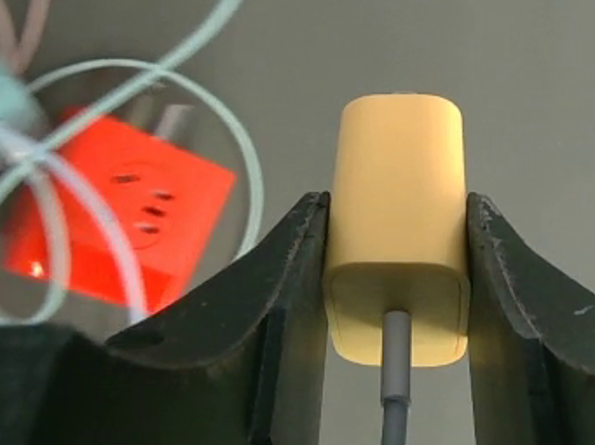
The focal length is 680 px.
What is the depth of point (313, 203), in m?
0.138
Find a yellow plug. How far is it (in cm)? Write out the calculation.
Location: (396, 210)
Opposite edges: (328, 230), (465, 230)
Size in pixels = 465 - 328 = 137 px
True size: about 2.5 cm
Distance from the camera = focal length * true size / size in pixels = 680 * 2.5 / 137 = 12.4 cm
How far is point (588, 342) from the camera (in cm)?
7.2
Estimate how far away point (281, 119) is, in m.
0.331
